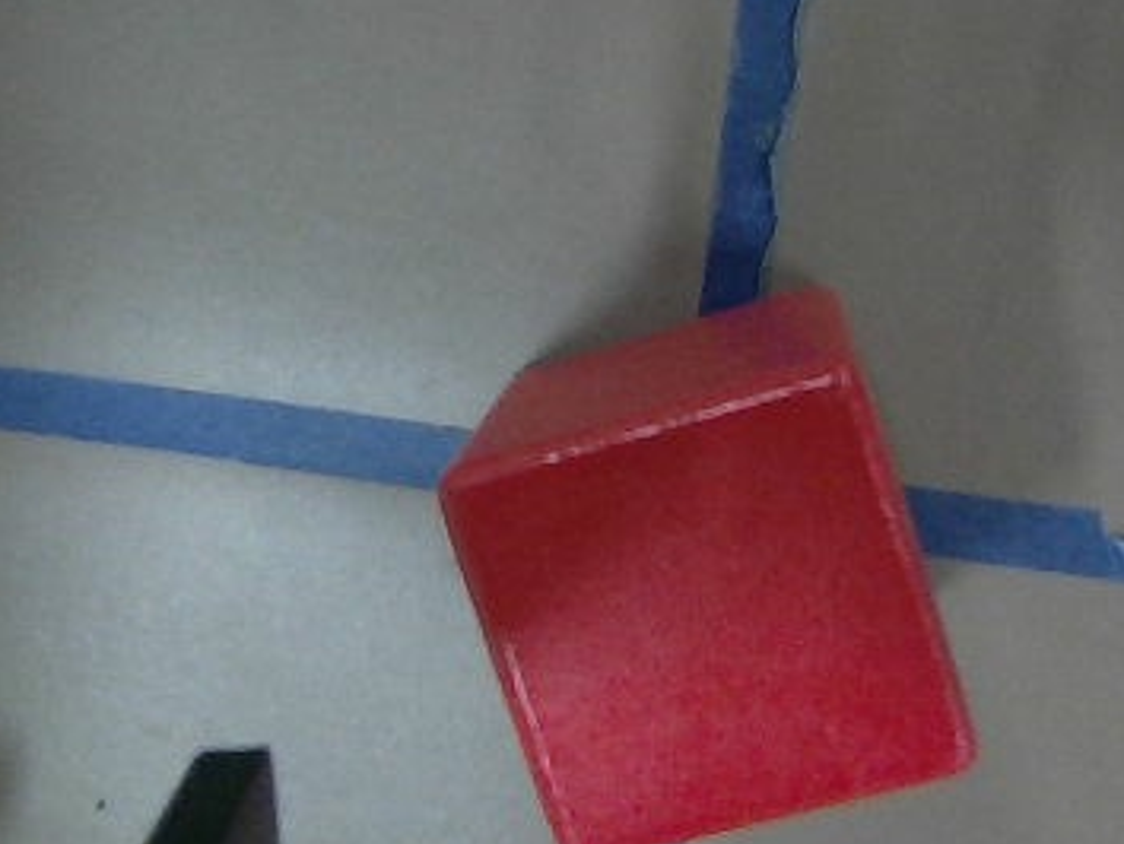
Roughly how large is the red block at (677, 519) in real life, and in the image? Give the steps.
Actual span ≈ 6.0 cm
Edge pixels: (626, 347), (766, 815)
Apparent span = √((766 - 626)² + (815 - 347)²) = 488 px
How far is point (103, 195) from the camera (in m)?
0.214
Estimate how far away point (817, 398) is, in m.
0.160
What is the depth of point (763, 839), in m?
0.219
